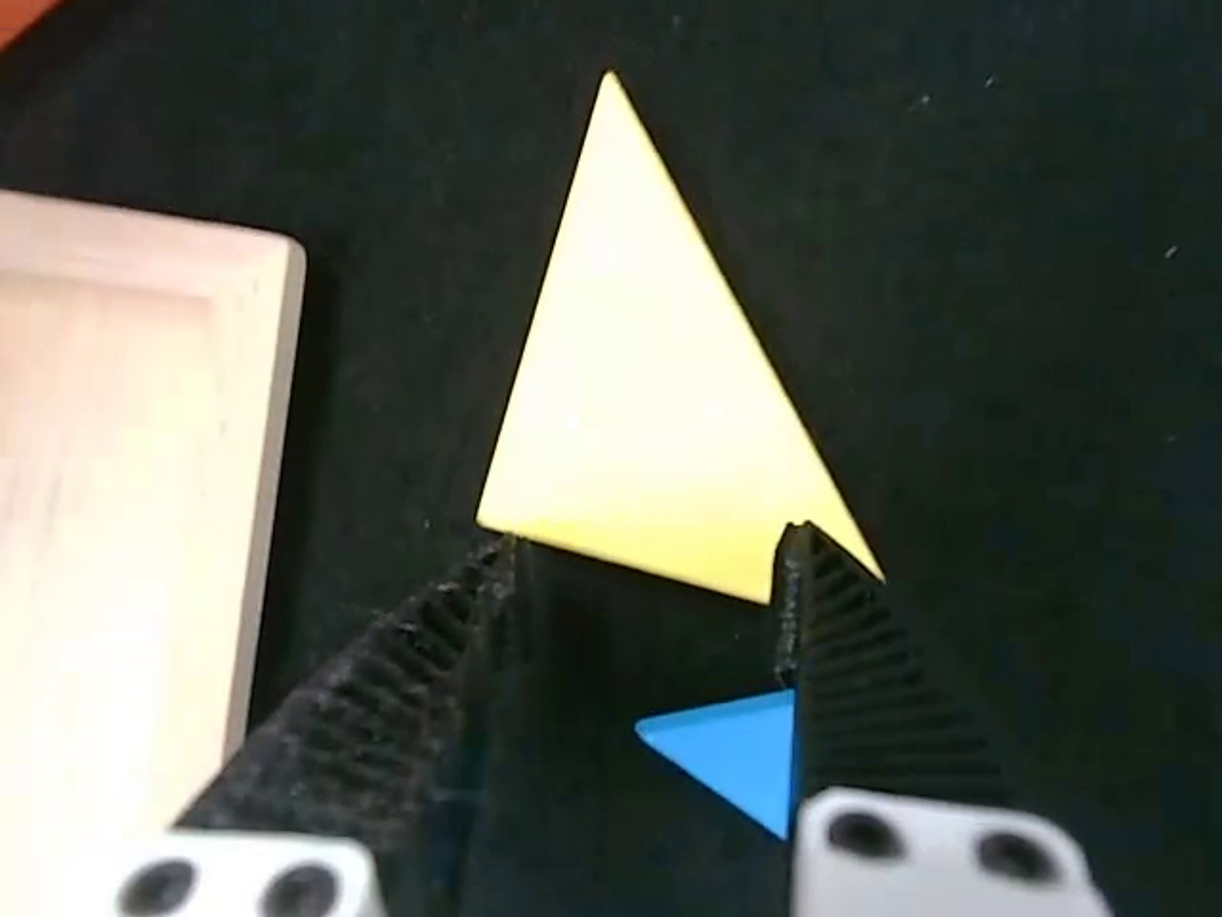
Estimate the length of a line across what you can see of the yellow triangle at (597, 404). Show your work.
Real size ≈ 4.6 cm
Opposite edges: (491, 462), (748, 323)
Size in the image = √((748 − 491)² + (462 − 323)²) = 292 px
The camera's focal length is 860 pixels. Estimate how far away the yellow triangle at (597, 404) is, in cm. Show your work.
Distance = focal length × real size ÷ size in the image = 860 × 4.6 ÷ 292 = 13.5 cm
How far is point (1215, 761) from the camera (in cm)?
14.6
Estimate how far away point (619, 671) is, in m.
0.14
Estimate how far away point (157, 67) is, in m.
0.13
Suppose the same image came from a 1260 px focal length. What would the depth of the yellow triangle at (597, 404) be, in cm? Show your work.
Distance = focal length × real size ÷ size in the image = 1260 × 4.6 ÷ 292 = 19.8 cm
